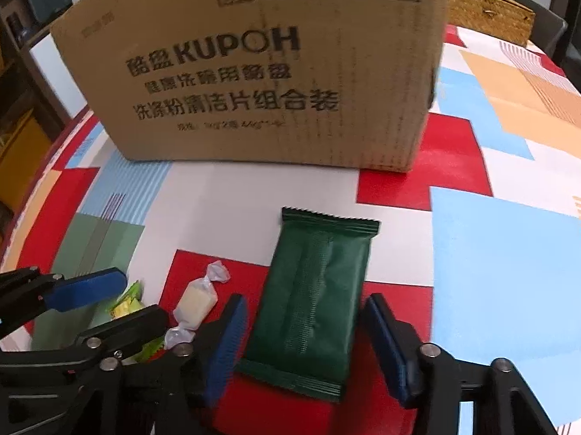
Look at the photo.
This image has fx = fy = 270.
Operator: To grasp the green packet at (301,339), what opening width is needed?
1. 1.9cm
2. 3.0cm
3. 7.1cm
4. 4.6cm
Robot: 4
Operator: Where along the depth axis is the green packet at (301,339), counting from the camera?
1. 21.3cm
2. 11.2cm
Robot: 2
